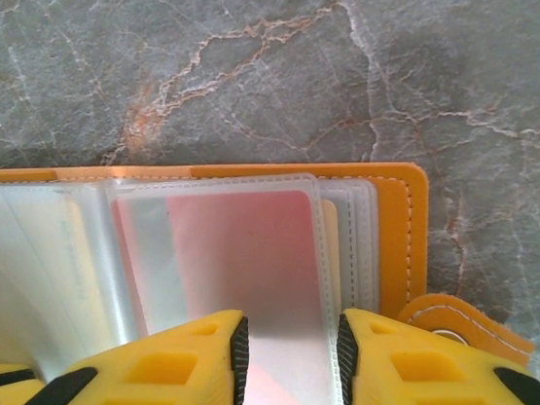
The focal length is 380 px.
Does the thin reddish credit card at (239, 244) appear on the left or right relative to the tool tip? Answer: left
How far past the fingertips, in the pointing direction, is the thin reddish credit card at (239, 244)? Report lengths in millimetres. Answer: 11 millimeters
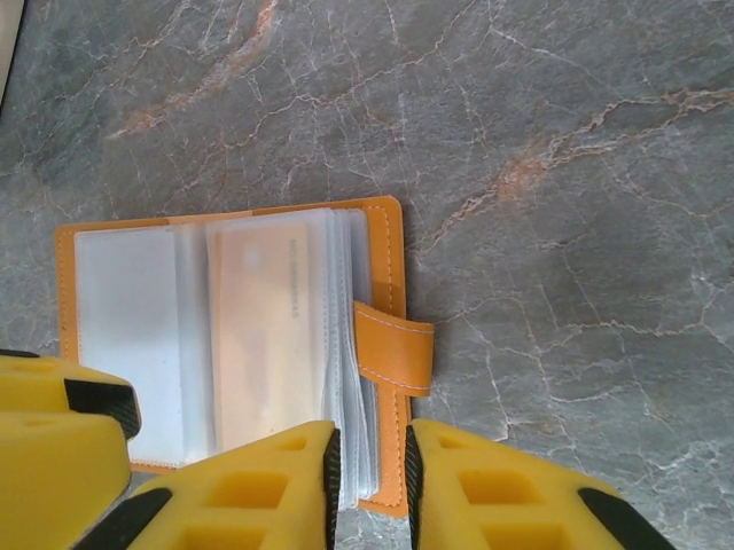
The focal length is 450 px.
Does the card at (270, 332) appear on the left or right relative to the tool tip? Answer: left
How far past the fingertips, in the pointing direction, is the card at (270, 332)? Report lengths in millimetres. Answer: 60 millimeters
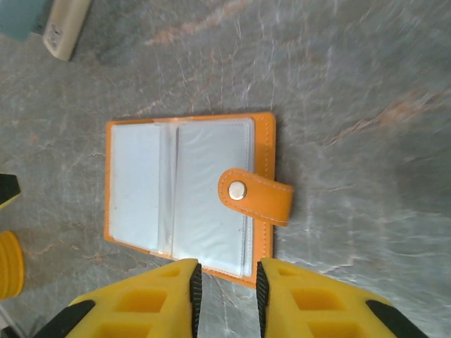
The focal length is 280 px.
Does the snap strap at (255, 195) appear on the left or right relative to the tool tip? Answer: right
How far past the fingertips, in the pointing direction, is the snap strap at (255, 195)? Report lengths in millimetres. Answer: 50 millimeters
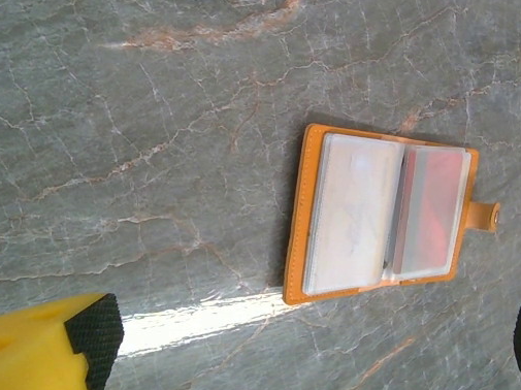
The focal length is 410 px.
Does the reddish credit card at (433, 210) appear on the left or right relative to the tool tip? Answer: right
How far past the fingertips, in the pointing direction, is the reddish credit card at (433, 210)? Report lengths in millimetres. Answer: 176 millimeters
